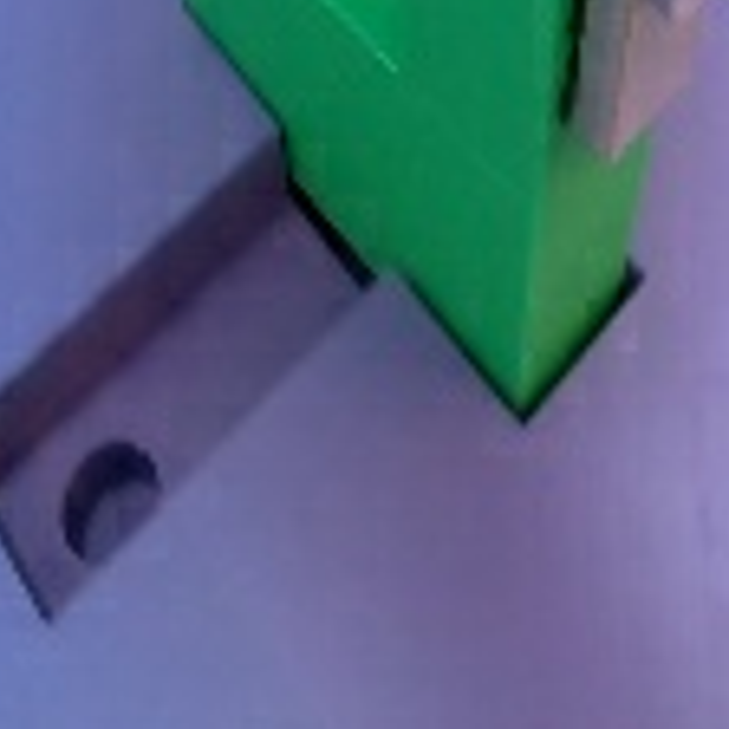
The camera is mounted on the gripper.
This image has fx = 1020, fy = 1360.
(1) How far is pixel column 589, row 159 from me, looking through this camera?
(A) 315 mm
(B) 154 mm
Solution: (B)
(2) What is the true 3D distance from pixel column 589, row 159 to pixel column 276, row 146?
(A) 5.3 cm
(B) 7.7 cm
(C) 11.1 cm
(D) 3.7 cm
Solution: (B)
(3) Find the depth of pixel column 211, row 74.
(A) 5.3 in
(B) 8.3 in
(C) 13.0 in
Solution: (B)
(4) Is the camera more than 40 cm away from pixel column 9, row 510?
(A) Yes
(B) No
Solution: (B)
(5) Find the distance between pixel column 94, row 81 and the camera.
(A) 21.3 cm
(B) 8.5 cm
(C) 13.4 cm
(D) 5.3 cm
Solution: (A)
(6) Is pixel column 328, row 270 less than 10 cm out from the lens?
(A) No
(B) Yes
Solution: (A)
